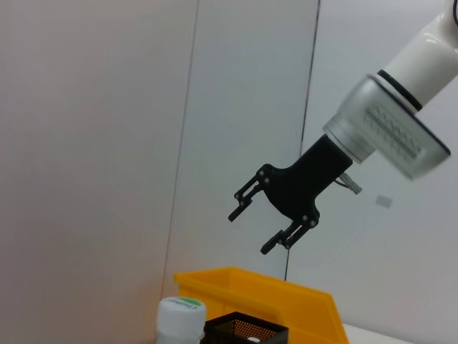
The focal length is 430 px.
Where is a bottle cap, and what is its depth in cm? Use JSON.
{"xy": [181, 312], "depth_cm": 27.1}
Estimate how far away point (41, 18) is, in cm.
47.7
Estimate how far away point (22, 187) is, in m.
0.481
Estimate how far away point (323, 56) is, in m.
1.020
